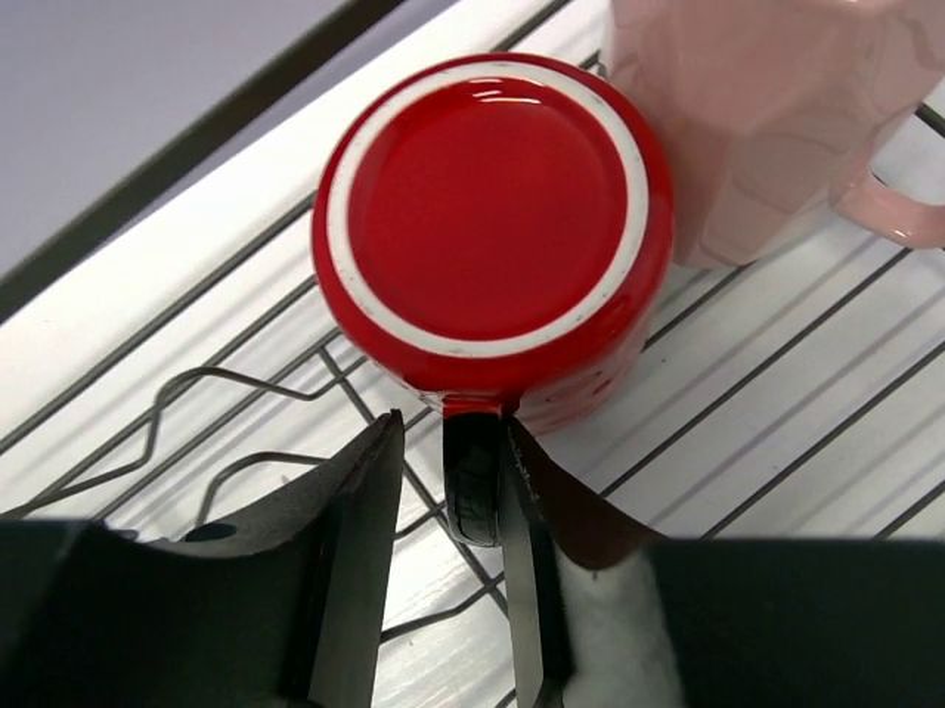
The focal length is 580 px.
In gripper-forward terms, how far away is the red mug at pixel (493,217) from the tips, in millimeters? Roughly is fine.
About 20 mm.
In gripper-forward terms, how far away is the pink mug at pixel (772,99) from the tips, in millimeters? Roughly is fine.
About 34 mm.
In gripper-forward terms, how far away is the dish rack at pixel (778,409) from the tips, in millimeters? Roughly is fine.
About 36 mm.
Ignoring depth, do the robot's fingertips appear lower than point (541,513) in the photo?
No.
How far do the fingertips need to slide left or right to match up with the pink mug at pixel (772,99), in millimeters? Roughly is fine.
67 mm to the right.
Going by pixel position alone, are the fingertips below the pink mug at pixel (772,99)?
Yes.
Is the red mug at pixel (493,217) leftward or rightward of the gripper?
Right.
